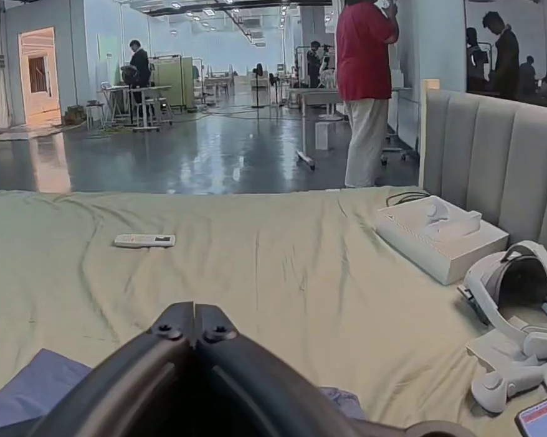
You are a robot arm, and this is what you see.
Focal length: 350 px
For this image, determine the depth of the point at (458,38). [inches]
93.0in
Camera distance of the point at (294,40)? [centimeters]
664.6cm
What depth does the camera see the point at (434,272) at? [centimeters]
72.7cm
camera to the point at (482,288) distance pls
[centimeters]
58.6cm
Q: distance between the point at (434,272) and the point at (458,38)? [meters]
2.476m
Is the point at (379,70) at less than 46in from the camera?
no
